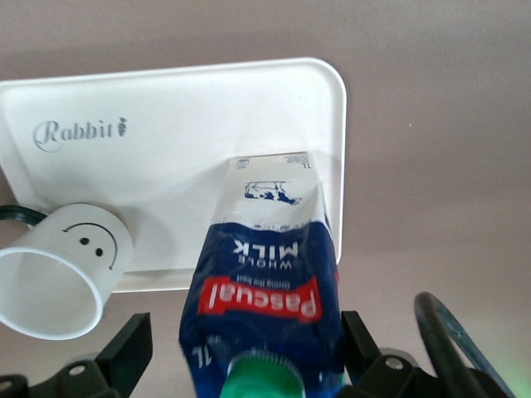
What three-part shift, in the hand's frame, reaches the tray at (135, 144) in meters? 0.106 left; 0.095 up; 0.135 forward
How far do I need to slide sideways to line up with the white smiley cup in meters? 0.180 left
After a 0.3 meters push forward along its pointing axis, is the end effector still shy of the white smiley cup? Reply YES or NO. NO
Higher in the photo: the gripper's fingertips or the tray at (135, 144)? the tray at (135, 144)
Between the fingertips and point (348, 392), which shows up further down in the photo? point (348, 392)
